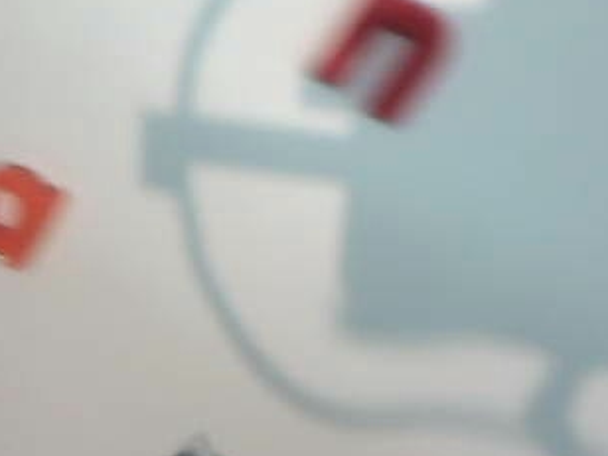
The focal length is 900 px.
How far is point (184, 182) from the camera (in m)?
0.20
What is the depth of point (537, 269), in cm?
17.7
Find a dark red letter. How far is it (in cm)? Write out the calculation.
Location: (387, 10)
Opposite edges: (362, 8), (441, 60)
Size in pixels = sqrt((441 - 362)^2 + (60 - 8)^2) = 95 px
Actual size ≈ 1.8 cm
Distance from the camera = focal length * actual size / size in pixels = 900 * 1.8 / 95 = 17.1 cm
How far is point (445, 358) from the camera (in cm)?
18.9
